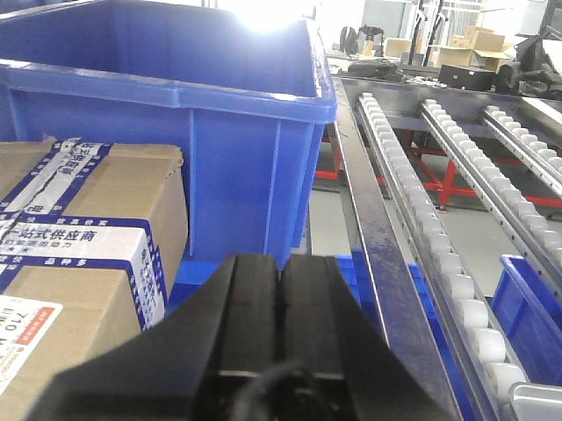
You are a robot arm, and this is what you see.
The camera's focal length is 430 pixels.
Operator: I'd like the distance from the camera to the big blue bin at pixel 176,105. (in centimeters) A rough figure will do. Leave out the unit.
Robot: 31
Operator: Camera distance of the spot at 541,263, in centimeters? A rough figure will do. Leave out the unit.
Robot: 50
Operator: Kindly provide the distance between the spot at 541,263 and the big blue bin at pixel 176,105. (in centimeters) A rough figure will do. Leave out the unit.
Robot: 45
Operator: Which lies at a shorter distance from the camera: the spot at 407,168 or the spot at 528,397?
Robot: spot at 528,397
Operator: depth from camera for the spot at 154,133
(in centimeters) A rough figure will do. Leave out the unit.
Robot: 34
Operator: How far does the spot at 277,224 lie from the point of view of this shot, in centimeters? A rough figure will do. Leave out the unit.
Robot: 38
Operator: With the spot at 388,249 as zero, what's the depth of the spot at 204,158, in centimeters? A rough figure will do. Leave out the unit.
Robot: -7
